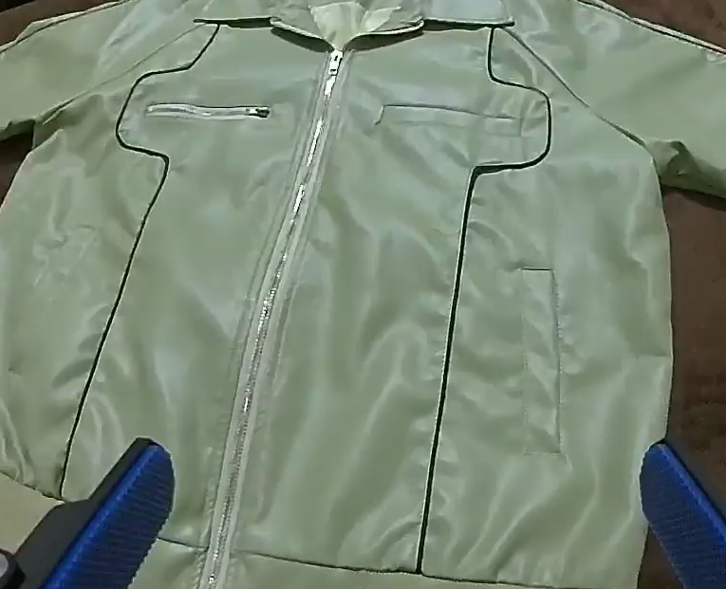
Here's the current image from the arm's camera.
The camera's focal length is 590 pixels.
Which is the more faraway one, the point at <507, 226> or the point at <84, 552>?

the point at <507, 226>

Figure out whether the point at <427, 122> or the point at <87, 399> is nearer the camera.

the point at <87, 399>

am i right that the point at <314, 3> is further from camera than the point at <714, 111>
Return a boolean.

true

